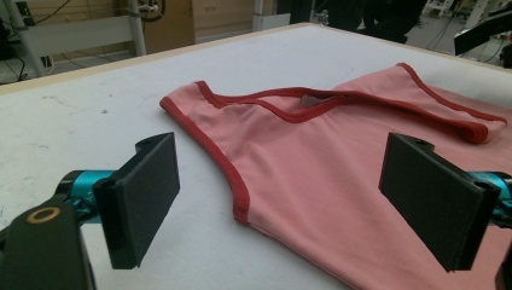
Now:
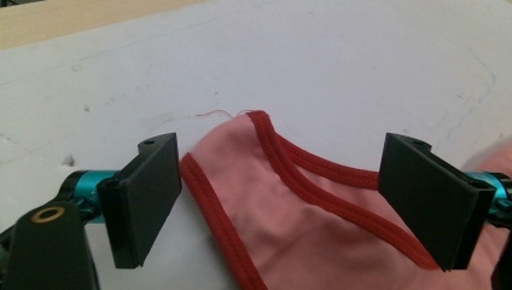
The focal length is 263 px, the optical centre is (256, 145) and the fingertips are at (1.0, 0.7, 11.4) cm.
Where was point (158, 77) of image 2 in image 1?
[148, 83]
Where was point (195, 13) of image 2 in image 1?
[167, 60]
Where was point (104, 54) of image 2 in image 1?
[117, 78]
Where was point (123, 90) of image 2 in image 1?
[129, 88]
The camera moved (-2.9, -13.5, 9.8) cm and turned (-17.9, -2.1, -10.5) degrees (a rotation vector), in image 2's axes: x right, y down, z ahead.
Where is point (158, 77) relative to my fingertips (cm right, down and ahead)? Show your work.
Same point in image 1: (148, 83)
Lens distortion: small
Corrected for the turn = (148, 83) rotated by (17.9, 2.1, 10.5) degrees = (167, -34)
Shift in y = -34 - 77 = -111 px
Pixels from centre = -34 - 145 = -179 px
Depth = (focal length * move down - pixels from centre * move ahead) / shift = (263 * (-13.5) - (-179) * 9.8) / (-111) = (-3550.5 - (-1754.2)) / (-111) = -1796.3 / (-111) = 16.2 cm
Right of the camera = (x - centre x) * depth / focal length = (158 - 256) * 16.2 / 263 = -6.0 cm
Down from the camera = (y - centre y) * depth / focal length = (77 - 145) * 16.2 / 263 = -4.2 cm
Offset = (right, down, depth) - fingertips = (-6.0, -4.2, 16.2) - (1.0, 0.7, 11.4) = (-7.0, -4.9, 4.8) cm
Between the fingers? no
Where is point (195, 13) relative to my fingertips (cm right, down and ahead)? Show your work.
Same point in image 1: (167, 60)
Lens distortion: small
Corrected for the turn = (167, 60) rotated by (17.9, 2.1, 10.5) degrees = (191, -60)
Shift in y = -60 - 13 = -73 px
Pixels from centre = -60 - 145 = -205 px
Depth = (focal length * move down - pixels from centre * move ahead) / shift = (263 * (-13.5) - (-205) * 9.8) / (-73) = (-3550.5 - (-2009)) / (-73) = -1541.5 / (-73) = 21.1 cm
Right of the camera = (x - centre x) * depth / focal length = (195 - 256) * 21.1 / 263 = -4.9 cm
Down from the camera = (y - centre y) * depth / focal length = (13 - 145) * 21.1 / 263 = -10.6 cm
Offset = (right, down, depth) - fingertips = (-4.9, -10.6, 21.1) - (1.0, 0.7, 11.4) = (-5.9, -11.3, 9.7) cm
Between the fingers? no
